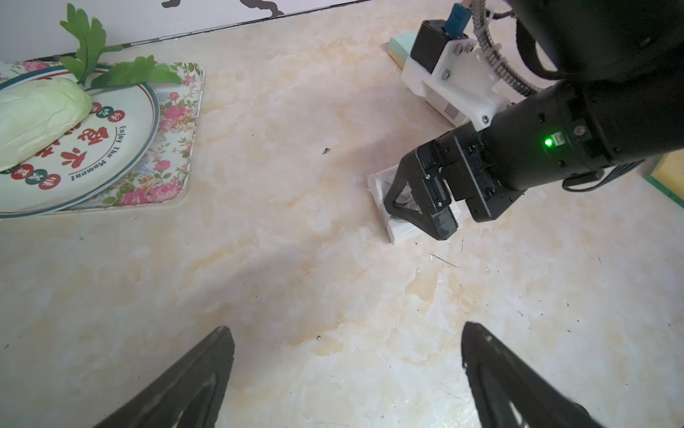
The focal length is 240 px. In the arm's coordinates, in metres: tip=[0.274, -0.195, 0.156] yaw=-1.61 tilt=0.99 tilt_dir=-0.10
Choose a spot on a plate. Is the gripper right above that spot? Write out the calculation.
Plate: pixel (79, 165)
Where the gripper would land: (330, 345)
Error right in the picture ≈ -0.279 m
Error up in the picture ≈ 0.159 m
Picture right, in the arm's axes = (cos(yaw), sin(yaw)) = (cos(-1.61), sin(-1.61)) = (-0.039, -0.999)
Picture up, in the arm's axes = (-sin(yaw), cos(yaw)) = (0.999, -0.039)
Move = error right × picture right + error up × picture up = -0.279 × (-0.039, -0.999) + 0.159 × (0.999, -0.039) = (0.170, 0.273) m
Target = tip + move = (0.274, -0.195) + (0.170, 0.273) = (0.444, 0.078) m
Length of the move = √(0.170² + 0.273²) = 0.322 m
Lined up (within 0.02 m)? 0.322 ≥ 0.02, so no
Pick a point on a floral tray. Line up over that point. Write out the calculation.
Floral tray: pixel (155, 182)
Where the gripper would land: (330, 345)
Error right in the picture ≈ -0.203 m
Error up in the picture ≈ 0.150 m
Picture right, in the arm's axes = (cos(yaw), sin(yaw)) = (cos(-1.61), sin(-1.61)) = (-0.039, -0.999)
Picture up, in the arm's axes = (-sin(yaw), cos(yaw)) = (0.999, -0.039)
Move = error right × picture right + error up × picture up = -0.203 × (-0.039, -0.999) + 0.150 × (0.999, -0.039) = (0.158, 0.197) m
Target = tip + move = (0.274, -0.195) + (0.158, 0.197) = (0.432, 0.002) m
Length of the move = √(0.158² + 0.197²) = 0.253 m
Lined up before moving (within 0.02 m)? 0.253 ≥ 0.02, so no
